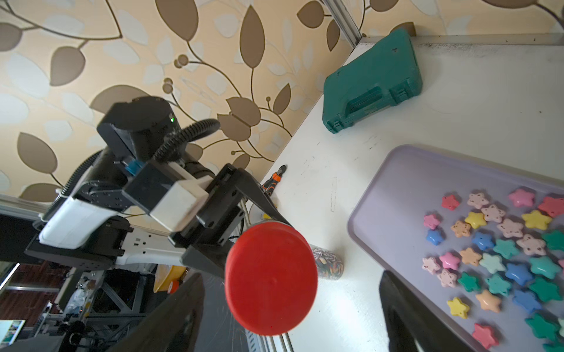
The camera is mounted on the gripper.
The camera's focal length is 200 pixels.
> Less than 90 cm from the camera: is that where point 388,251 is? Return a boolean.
true
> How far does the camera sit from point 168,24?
53.6 cm
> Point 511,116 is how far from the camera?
31.3 cm
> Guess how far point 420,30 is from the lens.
49.3 cm
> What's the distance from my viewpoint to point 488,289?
25.9 cm
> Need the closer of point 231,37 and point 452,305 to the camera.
point 452,305
